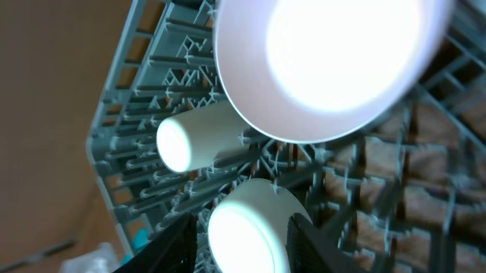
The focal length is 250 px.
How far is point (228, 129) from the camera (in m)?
0.26
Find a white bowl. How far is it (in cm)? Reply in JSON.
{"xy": [247, 232], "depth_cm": 22.6}
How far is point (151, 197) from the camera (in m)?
0.46
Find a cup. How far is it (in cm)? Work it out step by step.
Location: (197, 144)
Edge pixels: (195, 109), (211, 164)
Apparent span = sqrt((211 - 195)**2 + (164 - 109)**2) = 57 px
Actual span ~ 5.9 cm
Distance = focal length * actual span / apparent span = 250 * 5.9 / 57 = 25.9 cm
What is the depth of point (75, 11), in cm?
34.0
